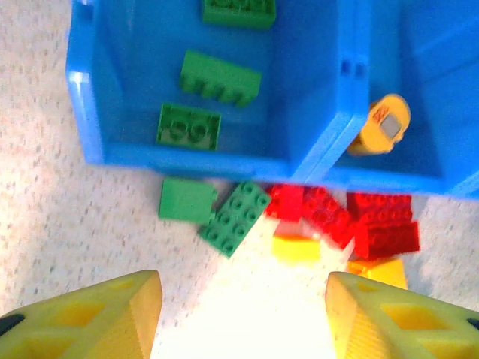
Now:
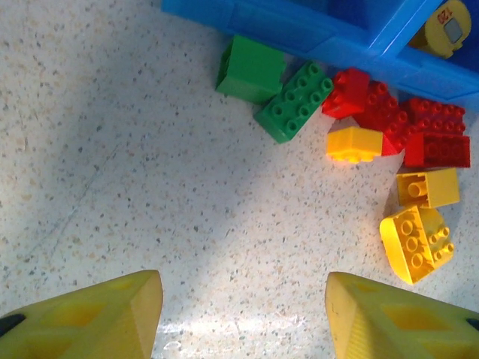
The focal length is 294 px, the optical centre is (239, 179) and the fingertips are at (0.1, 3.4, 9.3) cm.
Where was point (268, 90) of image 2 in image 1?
[200, 221]
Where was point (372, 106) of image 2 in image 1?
[311, 210]
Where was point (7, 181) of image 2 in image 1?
out of view
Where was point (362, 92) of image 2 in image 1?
[296, 204]
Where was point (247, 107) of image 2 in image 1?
[190, 226]
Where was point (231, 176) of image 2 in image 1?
[178, 292]
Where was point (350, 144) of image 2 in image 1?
[289, 255]
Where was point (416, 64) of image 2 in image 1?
[344, 181]
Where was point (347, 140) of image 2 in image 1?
[285, 251]
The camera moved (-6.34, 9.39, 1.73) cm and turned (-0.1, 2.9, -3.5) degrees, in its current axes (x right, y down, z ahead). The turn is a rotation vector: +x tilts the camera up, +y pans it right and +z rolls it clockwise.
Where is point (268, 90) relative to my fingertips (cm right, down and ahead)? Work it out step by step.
Match in image 1: (200, 221)
Lens distortion: small
Without the rotation = (200, 221) rotated by (0.1, -2.9, 3.5) degrees = (182, 218)
Shift in y = 218 - 90 = 128 px
Pixels from centre = 218 - 179 = 39 px
Depth = (focal length * move down - pixels from centre * move ahead) / shift = (294 * 9.39 - 39 * 1.73) / 128 = (2760.66 - 67.47) / 128 = 2693.19 / 128 = 21.0 cm
Right of the camera = (x - centre x) * depth / focal length = (268 - 239) * 21.0 / 294 = 2.1 cm
Down from the camera = (y - centre y) * depth / focal length = (90 - 179) * 21.0 / 294 = -6.4 cm
Offset = (right, down, depth) - fingertips = (2.1, -6.4, 21.0) - (0.1, 3.4, 9.3) = (2.0, -9.8, 11.7) cm
Between the fingers? no
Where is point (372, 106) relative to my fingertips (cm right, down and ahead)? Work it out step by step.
Match in image 1: (311, 210)
Lens distortion: small
Without the rotation = (311, 210) rotated by (0.1, -2.9, 3.5) degrees = (293, 213)
Shift in y = 213 - 106 = 107 px
Pixels from centre = 213 - 179 = 34 px
Depth = (focal length * move down - pixels from centre * move ahead) / shift = (294 * 9.39 - 34 * 1.73) / 107 = (2760.66 - 58.82) / 107 = 2701.84 / 107 = 25.3 cm
Right of the camera: about 11.6 cm
Down from the camera: about -6.4 cm
Offset = (right, down, depth) - fingertips = (11.6, -6.4, 25.3) - (0.1, 3.4, 9.3) = (11.5, -9.8, 16.0) cm
Between the fingers? no
